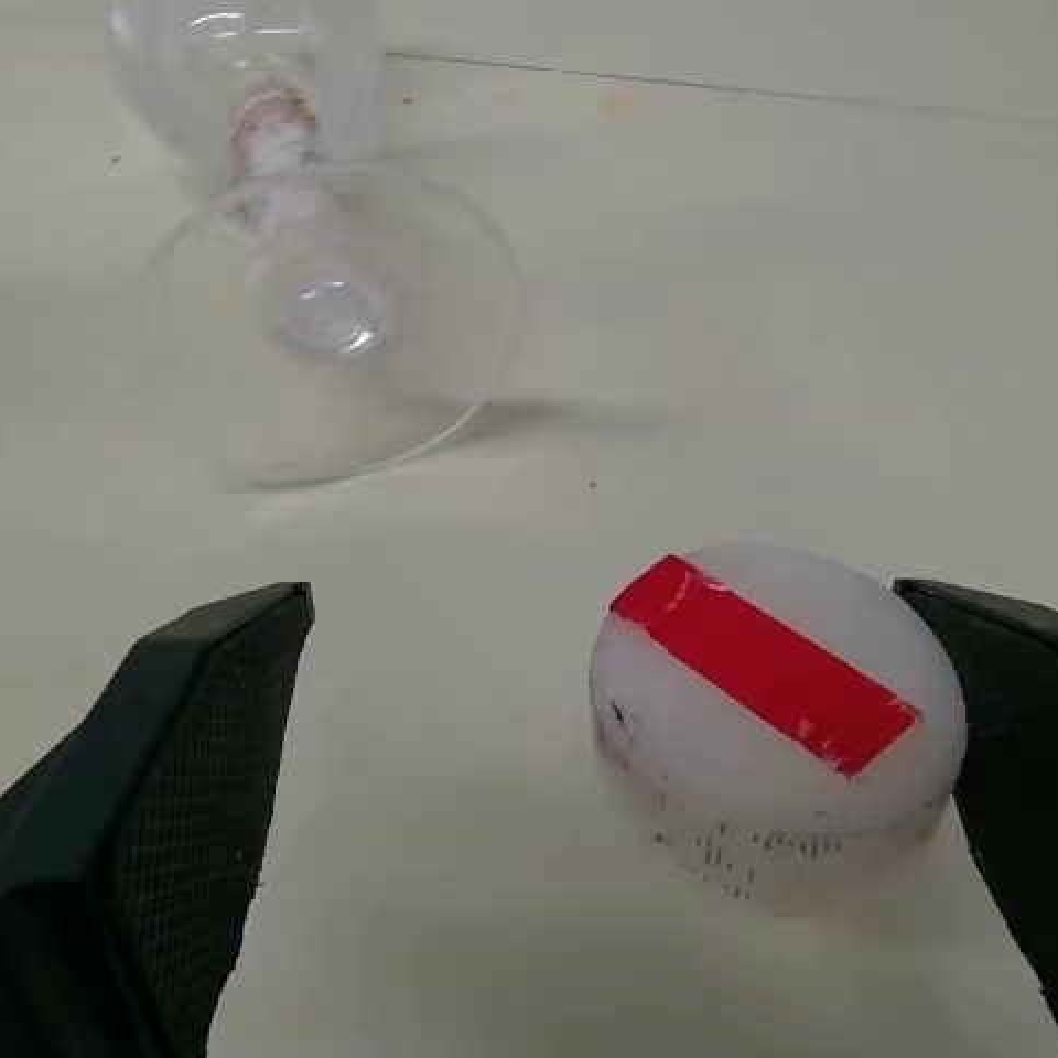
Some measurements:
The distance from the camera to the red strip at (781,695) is 3.0 inches.
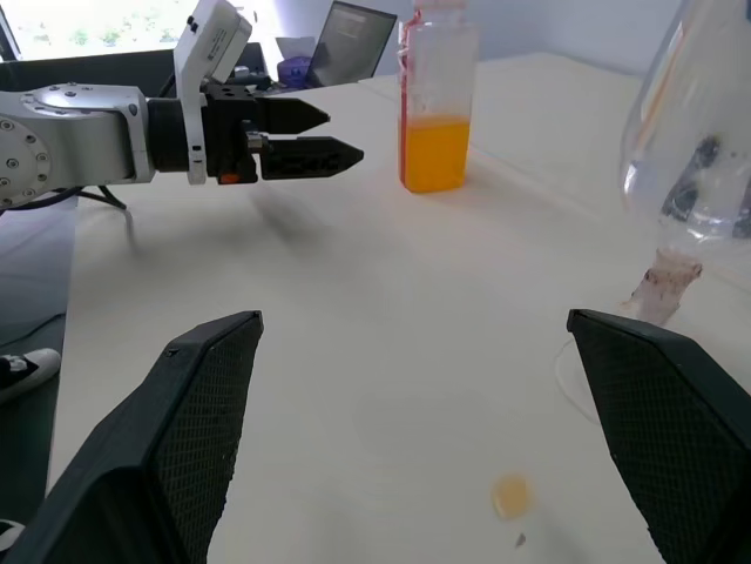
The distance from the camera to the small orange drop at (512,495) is 7.4 inches.
